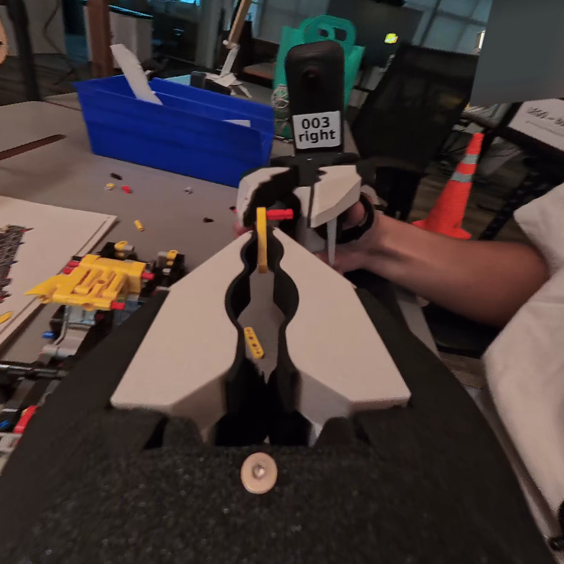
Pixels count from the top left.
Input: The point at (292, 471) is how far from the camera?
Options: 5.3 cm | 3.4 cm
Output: 5.3 cm
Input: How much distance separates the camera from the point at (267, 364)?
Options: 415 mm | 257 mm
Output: 257 mm
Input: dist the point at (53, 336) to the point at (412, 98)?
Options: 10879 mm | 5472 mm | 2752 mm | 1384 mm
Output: 1384 mm
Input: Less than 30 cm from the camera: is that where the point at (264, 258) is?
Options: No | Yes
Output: Yes
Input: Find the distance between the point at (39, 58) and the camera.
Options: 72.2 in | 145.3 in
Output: 145.3 in
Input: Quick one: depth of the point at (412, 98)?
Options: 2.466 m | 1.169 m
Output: 1.169 m
